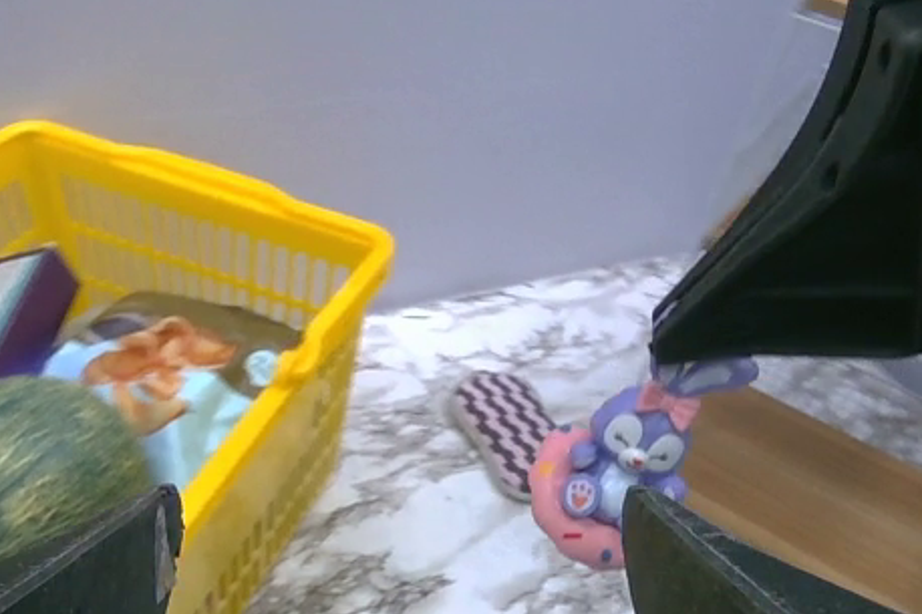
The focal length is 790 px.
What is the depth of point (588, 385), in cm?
80.4
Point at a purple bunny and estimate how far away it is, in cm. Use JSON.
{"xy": [639, 445], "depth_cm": 28.0}
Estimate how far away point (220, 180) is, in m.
0.564
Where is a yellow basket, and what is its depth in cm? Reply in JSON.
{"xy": [137, 216], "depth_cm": 60.3}
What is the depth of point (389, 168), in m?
0.744
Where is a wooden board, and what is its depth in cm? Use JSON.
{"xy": [792, 486], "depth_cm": 72.0}
